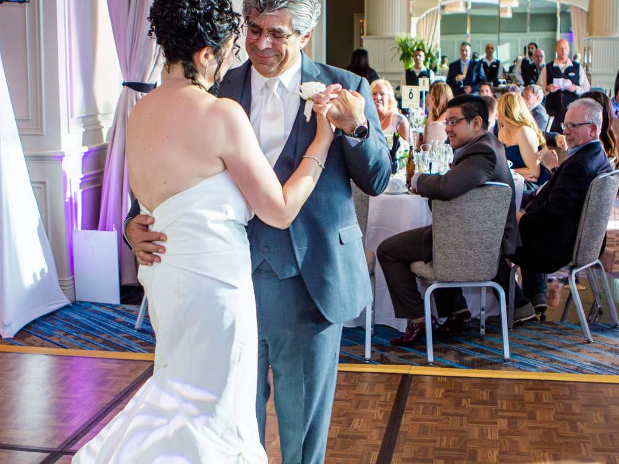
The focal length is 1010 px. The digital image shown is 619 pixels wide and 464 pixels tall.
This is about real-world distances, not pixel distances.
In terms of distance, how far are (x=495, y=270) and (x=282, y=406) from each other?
232 centimetres

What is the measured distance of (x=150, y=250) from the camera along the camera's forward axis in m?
2.56

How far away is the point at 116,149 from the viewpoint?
6213 mm

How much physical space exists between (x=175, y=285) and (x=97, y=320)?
3329 millimetres

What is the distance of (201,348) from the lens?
2.53 meters

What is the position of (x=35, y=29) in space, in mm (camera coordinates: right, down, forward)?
(-1604, -1182, 5909)

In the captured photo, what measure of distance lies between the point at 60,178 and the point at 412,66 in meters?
8.01

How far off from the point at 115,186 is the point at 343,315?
12.2ft

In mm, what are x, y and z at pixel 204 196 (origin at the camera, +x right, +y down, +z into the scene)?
(-260, -89, 2508)

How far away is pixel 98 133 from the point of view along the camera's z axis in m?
6.49

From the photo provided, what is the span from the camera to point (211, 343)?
99.7 inches

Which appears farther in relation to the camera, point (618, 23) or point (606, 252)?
point (618, 23)

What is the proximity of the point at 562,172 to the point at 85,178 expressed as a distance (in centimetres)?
292

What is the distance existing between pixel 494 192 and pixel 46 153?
2.71 m

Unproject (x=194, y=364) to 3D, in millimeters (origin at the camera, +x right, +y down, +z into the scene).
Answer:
(-290, 332, 2538)

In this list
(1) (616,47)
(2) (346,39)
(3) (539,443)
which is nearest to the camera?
(3) (539,443)

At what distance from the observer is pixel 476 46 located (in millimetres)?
24796

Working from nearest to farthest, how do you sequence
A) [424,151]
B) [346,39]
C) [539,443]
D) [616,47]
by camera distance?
[539,443] < [424,151] < [616,47] < [346,39]

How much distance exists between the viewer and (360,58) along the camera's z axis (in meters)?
10.9

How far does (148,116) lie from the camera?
8.26 feet

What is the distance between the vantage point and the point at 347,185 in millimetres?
2779

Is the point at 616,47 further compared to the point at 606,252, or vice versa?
the point at 616,47

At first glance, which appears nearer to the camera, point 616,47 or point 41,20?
point 41,20
